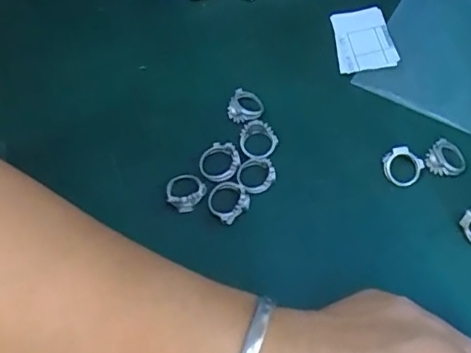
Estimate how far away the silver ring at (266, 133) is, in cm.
32.6
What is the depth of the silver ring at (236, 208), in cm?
30.2
